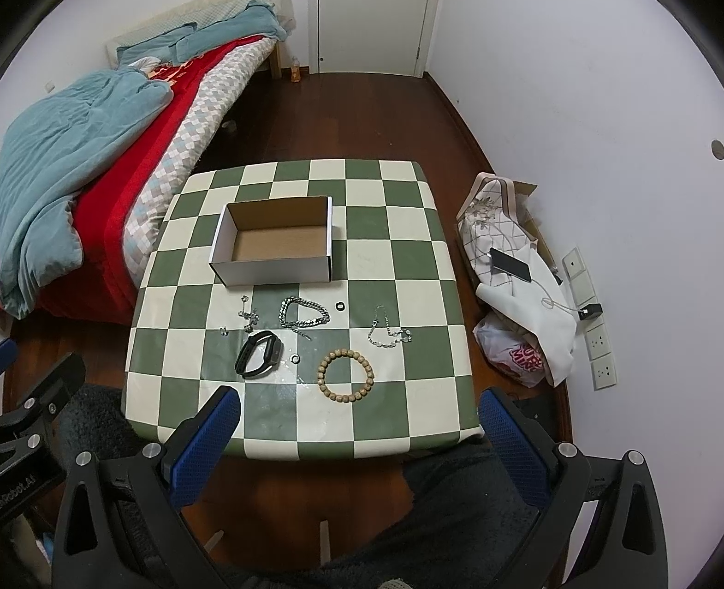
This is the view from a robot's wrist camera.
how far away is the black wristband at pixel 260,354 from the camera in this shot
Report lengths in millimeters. 388
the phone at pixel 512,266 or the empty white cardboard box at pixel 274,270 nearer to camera empty white cardboard box
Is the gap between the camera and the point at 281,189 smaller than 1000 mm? yep
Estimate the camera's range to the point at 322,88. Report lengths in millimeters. 1657
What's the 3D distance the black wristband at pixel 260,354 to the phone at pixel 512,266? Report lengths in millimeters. 748
